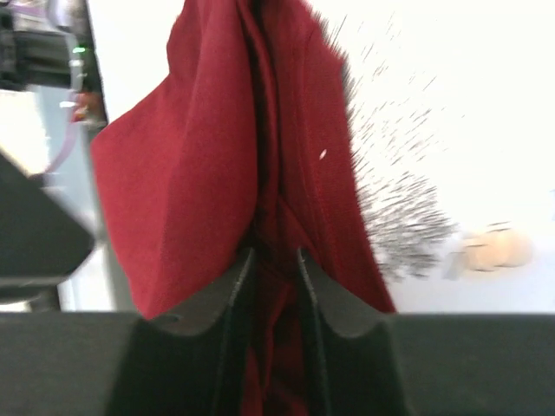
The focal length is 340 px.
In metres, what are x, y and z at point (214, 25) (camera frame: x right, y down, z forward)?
(-0.026, -0.076, 0.138)

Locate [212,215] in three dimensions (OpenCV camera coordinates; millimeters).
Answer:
(-25, 1, 130)

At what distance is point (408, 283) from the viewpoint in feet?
0.400

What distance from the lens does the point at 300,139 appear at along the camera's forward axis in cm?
14.2

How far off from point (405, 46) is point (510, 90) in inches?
1.46

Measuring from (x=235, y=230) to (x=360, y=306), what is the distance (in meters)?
0.064

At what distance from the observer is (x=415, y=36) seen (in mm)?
110

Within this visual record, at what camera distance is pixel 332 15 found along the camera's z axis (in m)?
0.134

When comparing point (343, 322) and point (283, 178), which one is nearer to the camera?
point (343, 322)

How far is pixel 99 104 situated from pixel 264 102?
334mm

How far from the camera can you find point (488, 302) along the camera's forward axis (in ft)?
0.335

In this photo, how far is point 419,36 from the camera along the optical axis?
110 millimetres

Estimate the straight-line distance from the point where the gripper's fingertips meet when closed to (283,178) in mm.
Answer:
34

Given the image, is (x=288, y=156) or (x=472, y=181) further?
(x=288, y=156)

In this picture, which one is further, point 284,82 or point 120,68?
point 120,68

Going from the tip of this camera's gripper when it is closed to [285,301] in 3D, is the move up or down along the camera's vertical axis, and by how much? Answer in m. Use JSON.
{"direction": "down", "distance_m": 0.020}

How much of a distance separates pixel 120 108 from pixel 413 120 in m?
0.309

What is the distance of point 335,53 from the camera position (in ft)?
0.440

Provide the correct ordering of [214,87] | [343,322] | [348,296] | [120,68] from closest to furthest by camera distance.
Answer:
1. [343,322]
2. [348,296]
3. [214,87]
4. [120,68]

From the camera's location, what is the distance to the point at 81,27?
0.416m

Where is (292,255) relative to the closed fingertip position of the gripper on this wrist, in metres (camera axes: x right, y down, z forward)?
(0.008, -0.001, -0.003)

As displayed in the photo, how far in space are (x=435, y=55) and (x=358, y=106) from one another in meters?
0.032

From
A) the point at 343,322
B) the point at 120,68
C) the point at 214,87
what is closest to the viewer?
the point at 343,322

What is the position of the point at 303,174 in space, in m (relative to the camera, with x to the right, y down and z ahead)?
(0.011, -0.016, 0.143)

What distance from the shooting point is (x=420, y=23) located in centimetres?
10.9

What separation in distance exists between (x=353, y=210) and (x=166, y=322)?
86 millimetres

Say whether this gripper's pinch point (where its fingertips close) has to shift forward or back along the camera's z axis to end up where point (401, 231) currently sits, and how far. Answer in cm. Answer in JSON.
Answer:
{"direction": "back", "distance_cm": 2.7}
